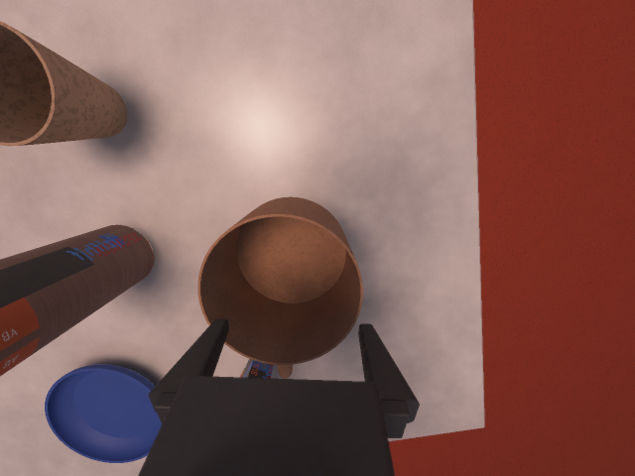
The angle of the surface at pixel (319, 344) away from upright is 0 deg.
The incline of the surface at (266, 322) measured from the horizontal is 90 deg.
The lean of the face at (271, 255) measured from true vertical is 90 deg.
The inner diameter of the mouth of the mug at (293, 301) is 9.6 cm.
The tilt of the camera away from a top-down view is 15 deg.
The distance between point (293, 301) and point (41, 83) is 23.9 cm.
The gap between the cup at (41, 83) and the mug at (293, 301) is 10.5 cm.
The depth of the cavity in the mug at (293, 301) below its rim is 7.9 cm.
